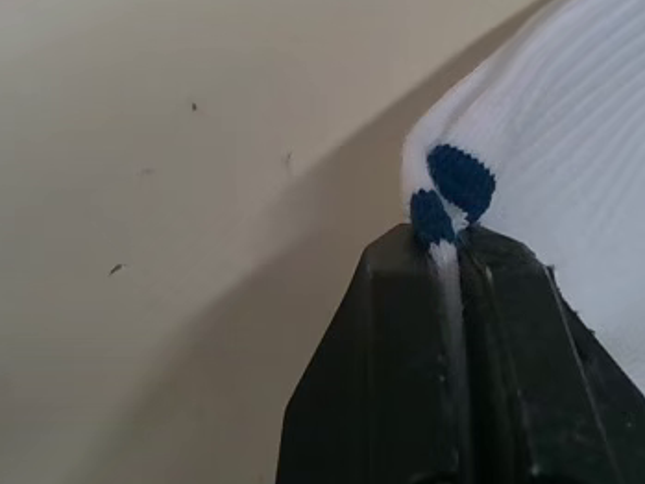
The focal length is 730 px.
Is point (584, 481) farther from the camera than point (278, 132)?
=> No.
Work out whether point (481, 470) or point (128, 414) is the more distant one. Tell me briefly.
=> Farther: point (128, 414)
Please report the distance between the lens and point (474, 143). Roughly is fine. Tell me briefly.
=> Maybe 96 mm.
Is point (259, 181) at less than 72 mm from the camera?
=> No.
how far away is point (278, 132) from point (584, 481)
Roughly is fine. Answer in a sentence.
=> That's roughly 94 mm.
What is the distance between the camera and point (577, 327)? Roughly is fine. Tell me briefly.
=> Depth: 72 mm.
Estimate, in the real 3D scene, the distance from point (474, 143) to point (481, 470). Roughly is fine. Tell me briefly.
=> 46 mm
